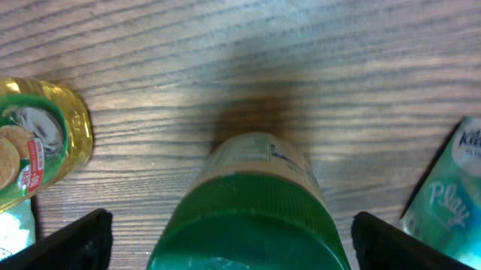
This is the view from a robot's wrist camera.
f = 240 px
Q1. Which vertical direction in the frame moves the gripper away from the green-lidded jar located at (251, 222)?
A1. down

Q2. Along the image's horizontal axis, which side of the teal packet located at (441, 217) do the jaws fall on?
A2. left

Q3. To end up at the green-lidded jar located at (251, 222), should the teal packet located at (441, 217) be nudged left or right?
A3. left

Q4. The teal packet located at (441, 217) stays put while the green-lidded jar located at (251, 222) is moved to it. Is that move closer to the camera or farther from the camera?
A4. farther

